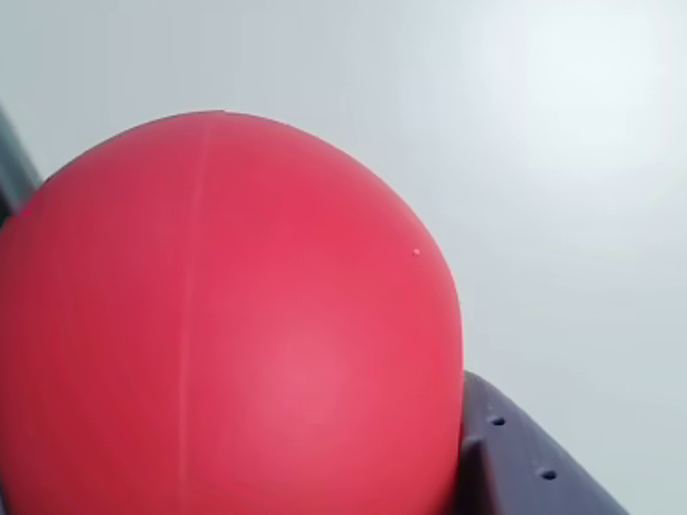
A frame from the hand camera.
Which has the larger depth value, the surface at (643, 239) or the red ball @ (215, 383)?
The surface at (643, 239) is deeper.
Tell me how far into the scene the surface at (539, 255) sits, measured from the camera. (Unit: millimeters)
Around 270 mm.
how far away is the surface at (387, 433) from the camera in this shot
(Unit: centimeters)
Estimated at 10.5 cm.
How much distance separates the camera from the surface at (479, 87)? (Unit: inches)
Roughly 10.6 in from the viewpoint.
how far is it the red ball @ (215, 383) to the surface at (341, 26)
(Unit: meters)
0.187 m
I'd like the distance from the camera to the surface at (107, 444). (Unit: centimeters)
Approximately 9.8 cm.
